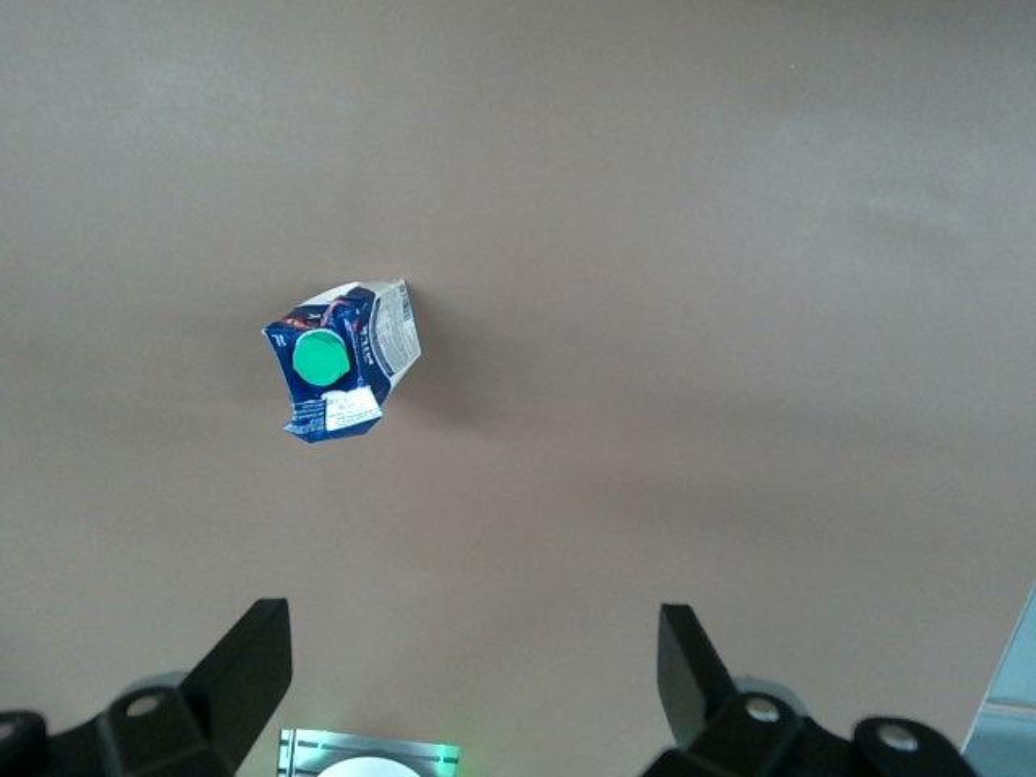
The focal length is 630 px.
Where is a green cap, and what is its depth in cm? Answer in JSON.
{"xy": [321, 356], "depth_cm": 37.5}
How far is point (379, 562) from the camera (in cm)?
62.8
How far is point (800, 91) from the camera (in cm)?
52.6
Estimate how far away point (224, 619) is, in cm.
63.9
